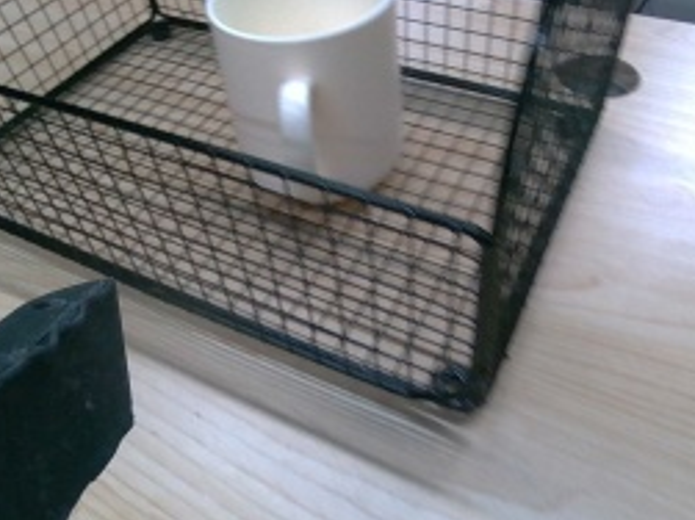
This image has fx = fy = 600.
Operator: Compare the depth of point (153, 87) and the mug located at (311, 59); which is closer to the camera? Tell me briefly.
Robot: The mug located at (311, 59), it seems.
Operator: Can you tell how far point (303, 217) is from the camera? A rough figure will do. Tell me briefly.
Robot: Looks like 31 centimeters.
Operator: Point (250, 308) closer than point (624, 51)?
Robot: Yes
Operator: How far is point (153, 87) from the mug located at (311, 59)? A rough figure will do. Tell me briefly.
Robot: roughly 20 centimeters
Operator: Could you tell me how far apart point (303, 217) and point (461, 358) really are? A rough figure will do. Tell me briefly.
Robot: Roughly 11 centimeters in a straight line.
